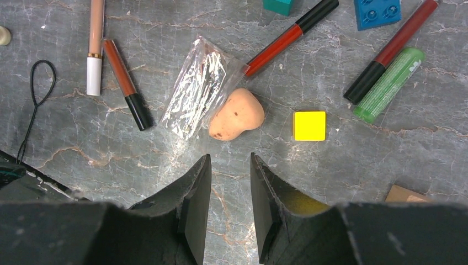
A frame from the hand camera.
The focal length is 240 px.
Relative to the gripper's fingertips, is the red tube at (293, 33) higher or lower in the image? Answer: Higher.
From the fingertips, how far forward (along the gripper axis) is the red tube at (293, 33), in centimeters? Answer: 12.2 centimeters.
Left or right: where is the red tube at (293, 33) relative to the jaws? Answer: Right.
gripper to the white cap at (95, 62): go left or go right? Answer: Left.
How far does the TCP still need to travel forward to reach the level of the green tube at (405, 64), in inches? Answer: 3.3 inches.
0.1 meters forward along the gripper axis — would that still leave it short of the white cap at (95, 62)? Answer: Yes.
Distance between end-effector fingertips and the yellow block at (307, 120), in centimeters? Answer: 8.9 centimeters.
